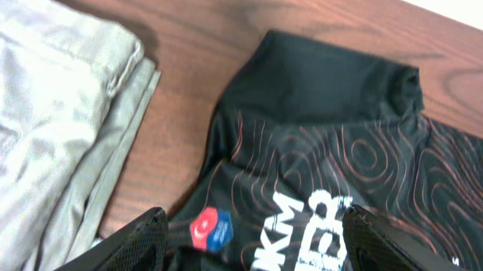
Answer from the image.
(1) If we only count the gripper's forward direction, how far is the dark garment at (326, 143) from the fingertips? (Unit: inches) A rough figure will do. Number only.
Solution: 7
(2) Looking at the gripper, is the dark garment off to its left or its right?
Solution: right
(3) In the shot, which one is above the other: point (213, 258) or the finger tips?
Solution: the finger tips
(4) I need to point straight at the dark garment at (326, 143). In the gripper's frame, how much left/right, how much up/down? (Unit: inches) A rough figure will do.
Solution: 3 right / 3 down
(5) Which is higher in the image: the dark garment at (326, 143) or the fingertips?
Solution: the dark garment at (326, 143)
